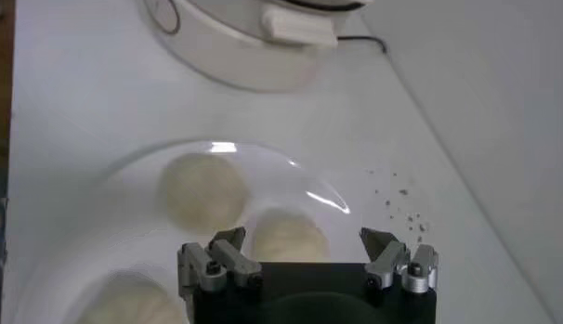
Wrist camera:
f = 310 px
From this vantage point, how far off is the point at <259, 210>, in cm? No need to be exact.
About 33 cm.

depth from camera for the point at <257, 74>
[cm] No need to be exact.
About 39 cm.

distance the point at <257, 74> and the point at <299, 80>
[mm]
About 70 mm.

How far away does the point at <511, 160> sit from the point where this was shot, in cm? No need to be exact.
About 44 cm.

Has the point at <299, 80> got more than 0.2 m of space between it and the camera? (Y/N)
Y.

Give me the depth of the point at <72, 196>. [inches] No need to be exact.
About 11 in.

